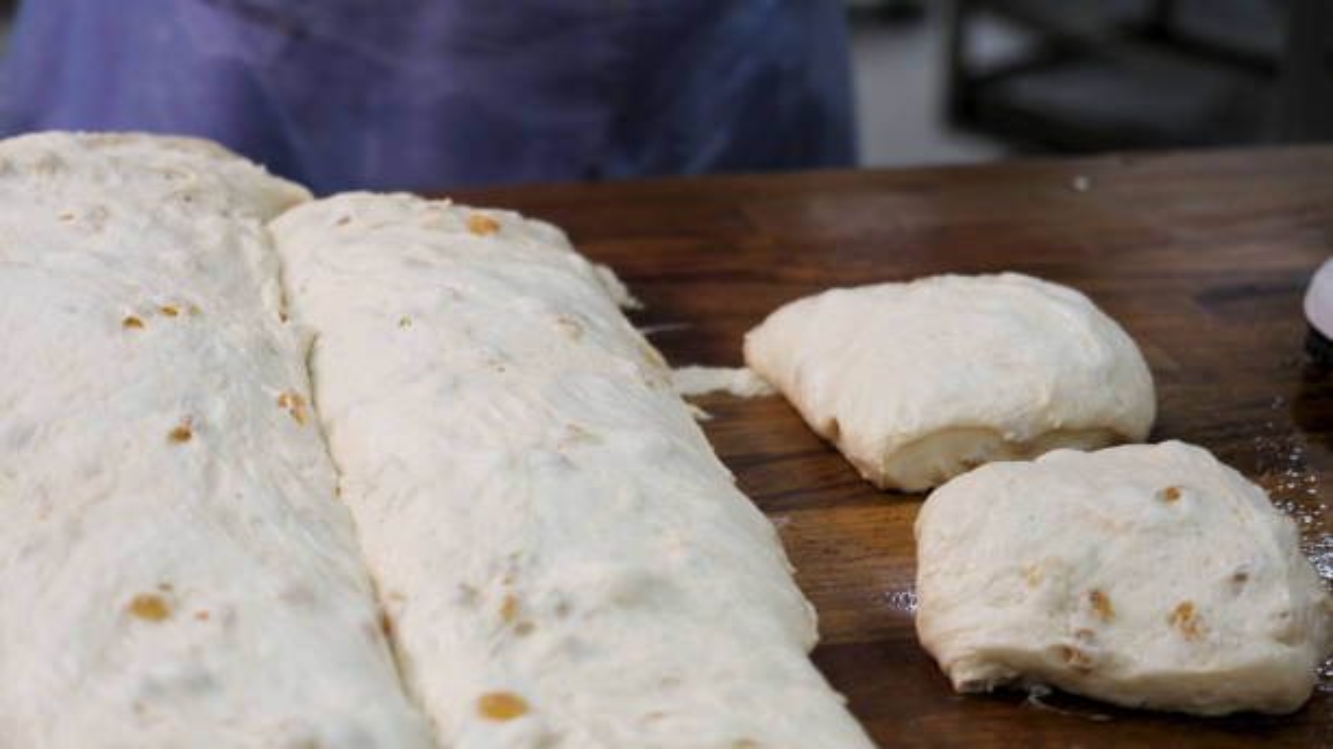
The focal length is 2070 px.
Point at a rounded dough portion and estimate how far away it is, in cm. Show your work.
Position in the image: (955, 373)
Edges: (746, 360), (1151, 382)
Span in the image = sqrt((1151 - 746)^2 + (382 - 360)^2) = 406 px
Physical span ≈ 16.0 cm
Distance = focal length * physical span / span in the image = 2070 * 16.0 / 406 = 81.6 cm
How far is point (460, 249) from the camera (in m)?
0.867
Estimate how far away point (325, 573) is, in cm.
68.9
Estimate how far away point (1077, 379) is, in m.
0.807
